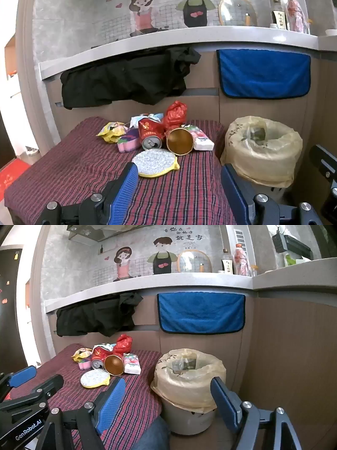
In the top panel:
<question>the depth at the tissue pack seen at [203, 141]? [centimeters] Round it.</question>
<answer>41 centimeters</answer>
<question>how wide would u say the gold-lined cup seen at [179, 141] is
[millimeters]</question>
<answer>68 millimeters</answer>
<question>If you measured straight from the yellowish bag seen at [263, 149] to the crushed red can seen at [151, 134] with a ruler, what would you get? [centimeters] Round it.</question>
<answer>29 centimeters</answer>
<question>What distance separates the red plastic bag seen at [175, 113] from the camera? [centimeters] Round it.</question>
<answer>51 centimeters</answer>
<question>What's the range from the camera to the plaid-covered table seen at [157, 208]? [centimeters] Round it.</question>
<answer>26 centimeters</answer>
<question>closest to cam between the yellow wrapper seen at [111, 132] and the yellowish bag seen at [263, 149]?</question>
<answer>the yellowish bag</answer>
